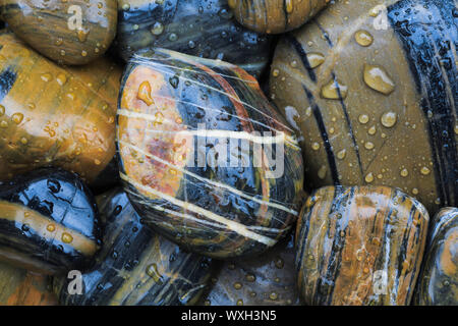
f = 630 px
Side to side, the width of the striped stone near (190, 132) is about 48 mm.
